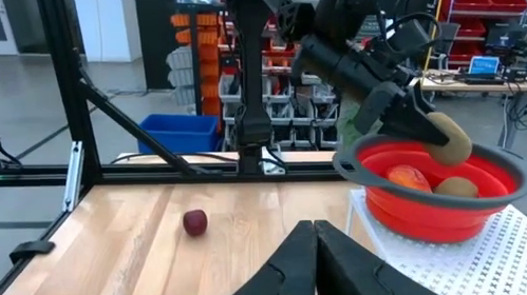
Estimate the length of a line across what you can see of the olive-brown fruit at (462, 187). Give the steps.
True size ≈ 4.6 cm
Edge pixels: (439, 184), (478, 189)
Size in the image = sqrt((478 - 439)^2 + (189 - 184)^2) = 39 px
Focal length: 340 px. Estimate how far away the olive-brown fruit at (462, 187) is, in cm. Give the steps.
Distance from the camera = focal length * true size / size in the image = 340 * 4.6 / 39 = 40.1 cm
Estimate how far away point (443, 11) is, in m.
4.589
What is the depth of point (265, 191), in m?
0.775
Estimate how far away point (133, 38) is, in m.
4.937
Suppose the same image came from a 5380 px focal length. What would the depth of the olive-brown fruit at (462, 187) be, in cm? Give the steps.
Distance from the camera = focal length * true size / size in the image = 5380 * 4.6 / 39 = 634.6 cm
